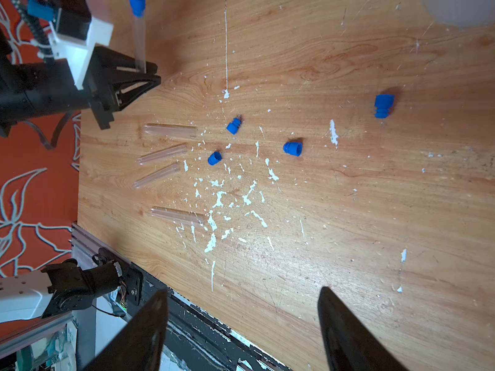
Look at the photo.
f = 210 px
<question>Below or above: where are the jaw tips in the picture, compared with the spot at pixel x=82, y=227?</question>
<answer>The jaw tips appear below the spot at pixel x=82, y=227 in the picture.</answer>
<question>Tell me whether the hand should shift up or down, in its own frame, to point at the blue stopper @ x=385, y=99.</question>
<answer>The gripper should go up.</answer>
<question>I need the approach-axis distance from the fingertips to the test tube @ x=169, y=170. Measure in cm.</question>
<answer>The test tube @ x=169, y=170 is 30.7 cm ahead.</answer>
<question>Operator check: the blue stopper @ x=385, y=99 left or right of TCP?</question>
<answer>The answer is right.</answer>
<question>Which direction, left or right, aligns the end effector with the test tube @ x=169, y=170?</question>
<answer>Left!</answer>
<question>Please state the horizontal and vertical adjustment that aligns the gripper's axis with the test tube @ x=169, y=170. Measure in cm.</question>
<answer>Move 15.0 cm to the left and 7.6 cm down.</answer>
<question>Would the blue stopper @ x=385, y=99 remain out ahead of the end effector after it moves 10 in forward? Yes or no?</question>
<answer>No</answer>
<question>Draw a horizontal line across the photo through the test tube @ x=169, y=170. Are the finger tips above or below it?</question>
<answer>The finger tips appear below the test tube @ x=169, y=170 in the photo.</answer>
